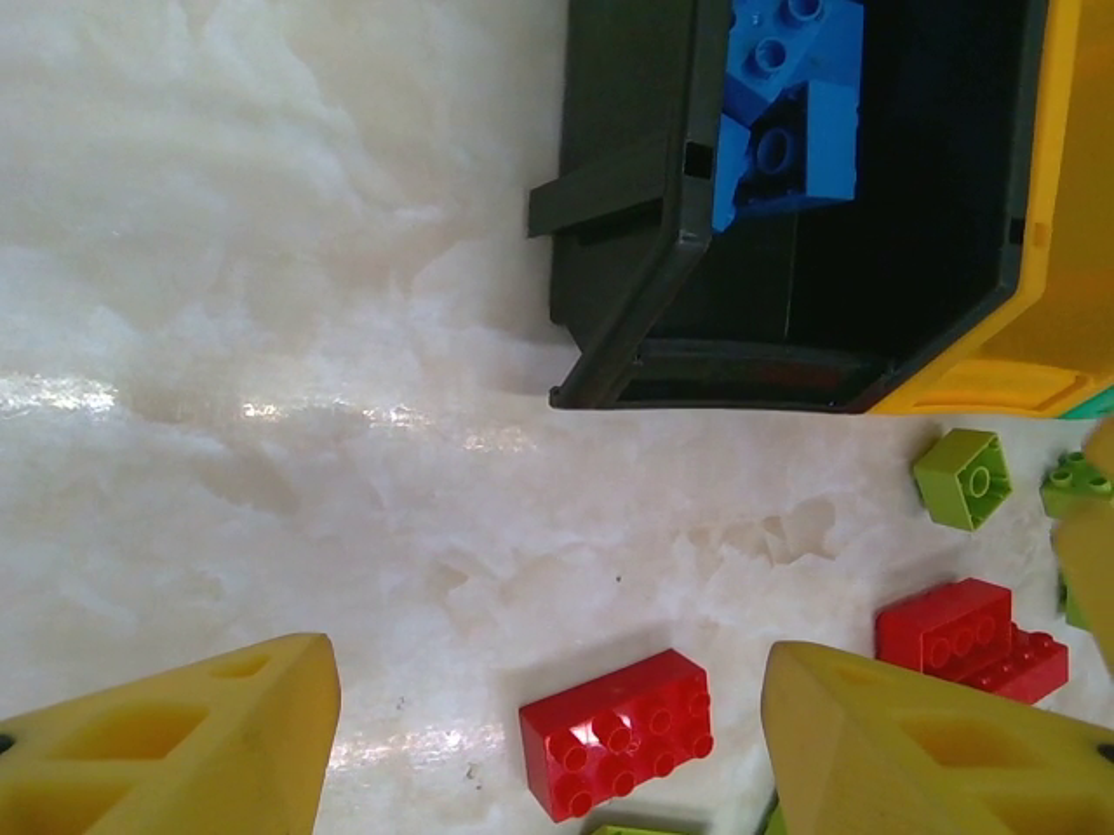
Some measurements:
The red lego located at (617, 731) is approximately 3.5 cm in width.
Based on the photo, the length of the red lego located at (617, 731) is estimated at 6.5 cm.
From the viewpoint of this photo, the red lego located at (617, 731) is 21.7 cm away.
